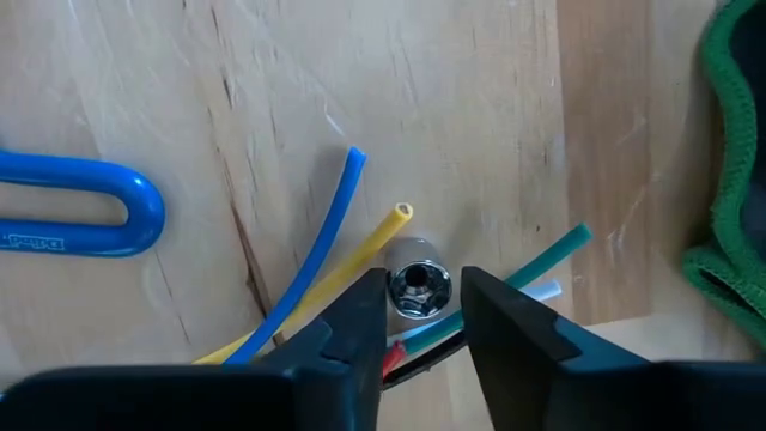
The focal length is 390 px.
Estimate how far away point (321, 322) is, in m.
0.072
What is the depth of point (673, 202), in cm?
11.8
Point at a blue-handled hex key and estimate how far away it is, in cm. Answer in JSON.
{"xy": [28, 169], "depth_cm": 10.4}
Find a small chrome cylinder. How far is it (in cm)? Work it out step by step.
Position in the image: (419, 275)
Opposite edges: (389, 281), (448, 274)
Size in pixels = √((448 − 389)² + (281 − 274)²) = 59 px
True size ≈ 1.5 cm
Depth = focal length × true size / size in pixels = 390 × 1.5 / 59 = 9.9 cm
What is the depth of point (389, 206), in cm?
11.5
